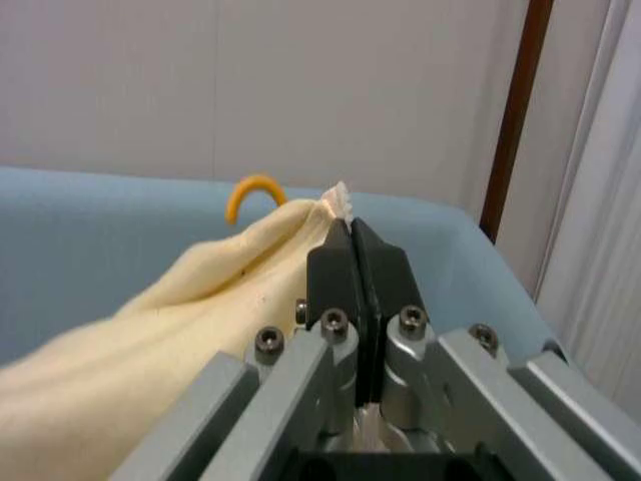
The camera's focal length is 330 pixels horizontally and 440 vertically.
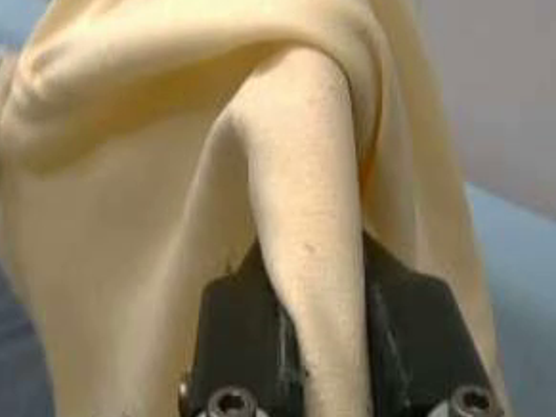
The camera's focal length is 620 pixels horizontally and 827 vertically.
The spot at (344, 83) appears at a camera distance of 0.138m.
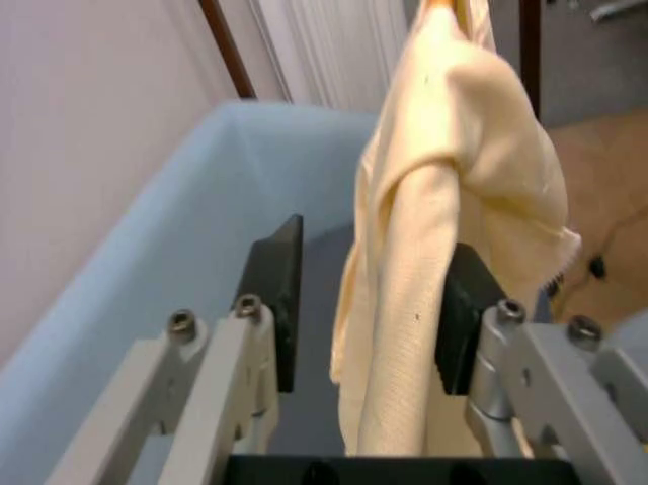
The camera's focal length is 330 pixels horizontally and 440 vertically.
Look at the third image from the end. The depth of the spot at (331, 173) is 0.810m.
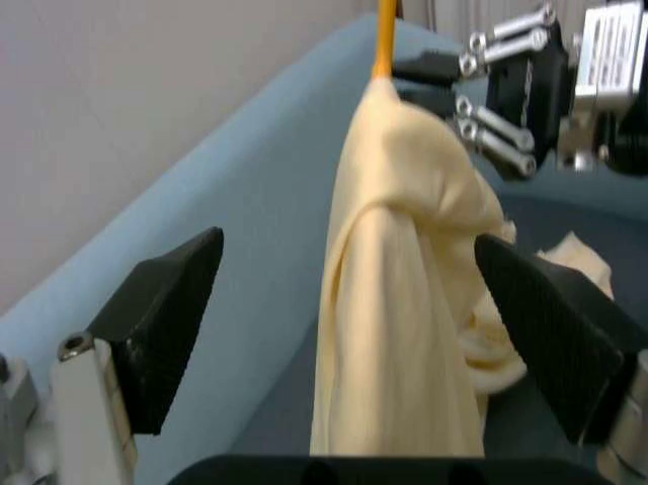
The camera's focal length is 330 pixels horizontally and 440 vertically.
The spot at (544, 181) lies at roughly 0.666m from the camera.
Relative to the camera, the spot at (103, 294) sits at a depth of 0.495m.
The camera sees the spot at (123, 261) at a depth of 0.520m.
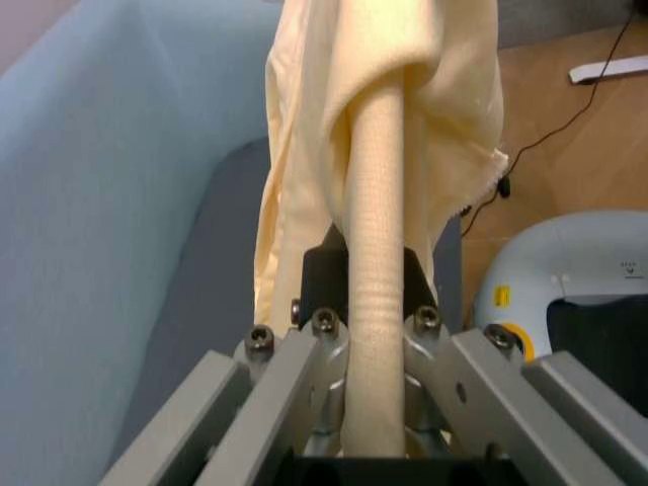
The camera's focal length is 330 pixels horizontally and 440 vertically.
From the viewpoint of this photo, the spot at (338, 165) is 0.125m away.
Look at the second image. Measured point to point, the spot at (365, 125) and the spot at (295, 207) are 0.029m apart.
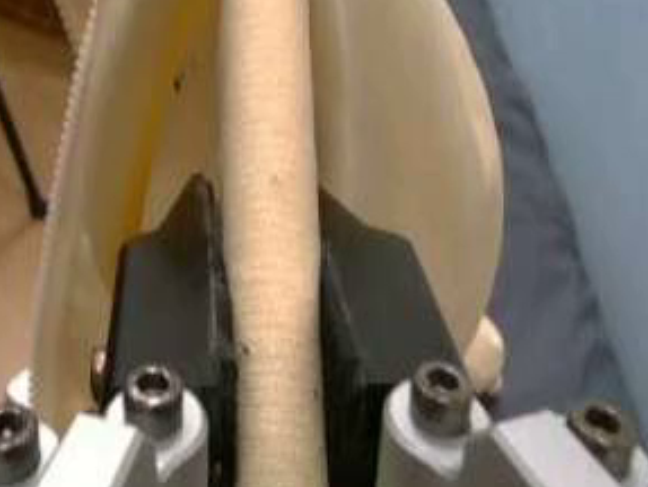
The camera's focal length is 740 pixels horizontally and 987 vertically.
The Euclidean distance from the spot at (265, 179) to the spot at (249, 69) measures 0.017m.
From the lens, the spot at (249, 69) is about 0.127m away.
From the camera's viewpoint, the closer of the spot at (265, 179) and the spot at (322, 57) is the spot at (265, 179).
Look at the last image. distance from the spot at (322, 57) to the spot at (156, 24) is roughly 0.033m
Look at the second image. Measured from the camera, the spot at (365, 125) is 0.141m away.
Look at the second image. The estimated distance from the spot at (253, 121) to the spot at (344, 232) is 0.027m.
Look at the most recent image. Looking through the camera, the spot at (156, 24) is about 0.142m away.
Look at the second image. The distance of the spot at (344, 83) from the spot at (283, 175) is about 0.024m.
